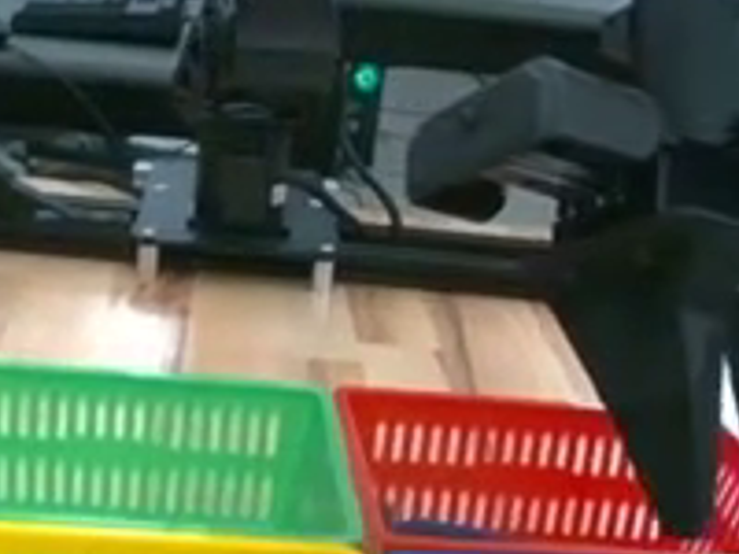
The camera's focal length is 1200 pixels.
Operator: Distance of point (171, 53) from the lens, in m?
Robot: 1.104 metres
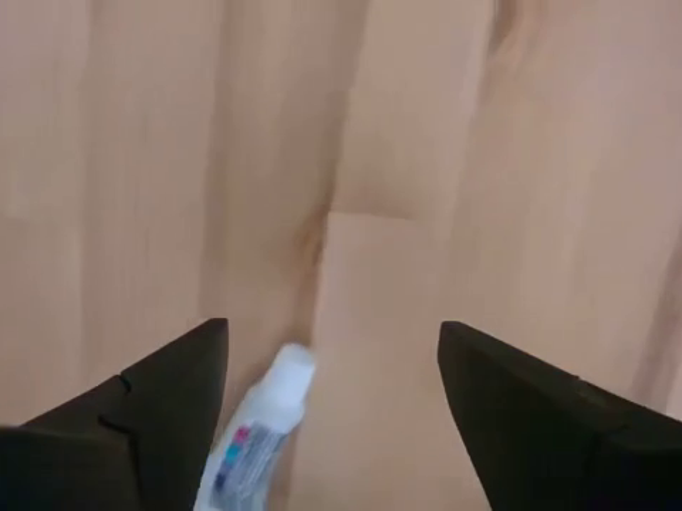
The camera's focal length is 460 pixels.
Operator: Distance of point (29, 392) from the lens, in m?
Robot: 0.180 metres
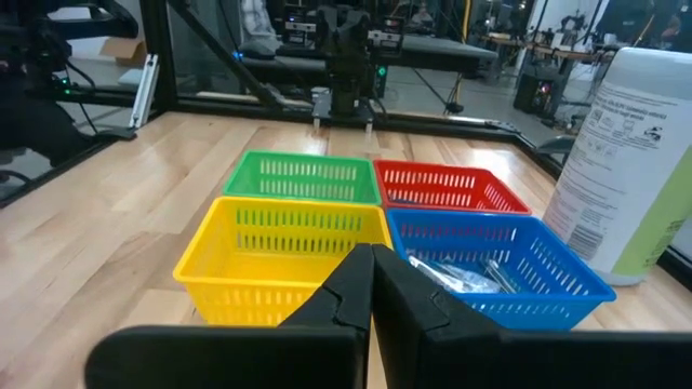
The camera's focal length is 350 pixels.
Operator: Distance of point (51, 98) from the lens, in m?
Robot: 0.719 metres
